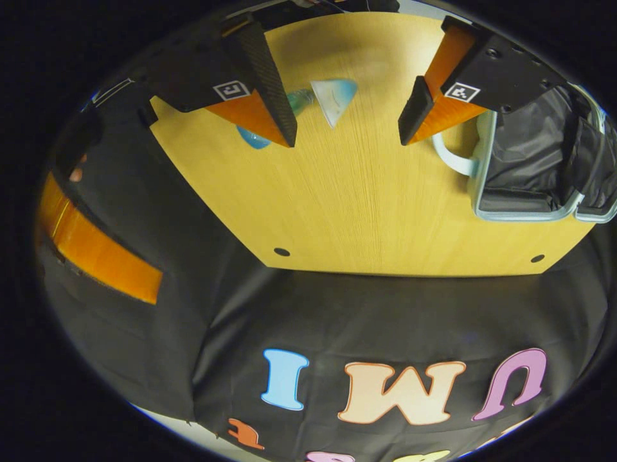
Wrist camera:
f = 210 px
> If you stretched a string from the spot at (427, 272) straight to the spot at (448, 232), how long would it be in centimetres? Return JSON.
{"answer_cm": 22.5}
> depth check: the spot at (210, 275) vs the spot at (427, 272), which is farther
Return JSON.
{"answer": "spot at (210, 275)"}
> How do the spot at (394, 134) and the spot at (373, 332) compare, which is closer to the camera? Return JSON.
{"answer": "spot at (394, 134)"}
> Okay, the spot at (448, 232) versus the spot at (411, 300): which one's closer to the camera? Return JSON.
{"answer": "spot at (448, 232)"}
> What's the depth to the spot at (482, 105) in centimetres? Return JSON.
{"answer_cm": 4.9}
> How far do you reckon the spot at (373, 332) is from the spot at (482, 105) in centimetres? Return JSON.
{"answer_cm": 62.2}
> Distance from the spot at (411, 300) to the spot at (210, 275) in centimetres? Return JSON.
{"answer_cm": 72.2}
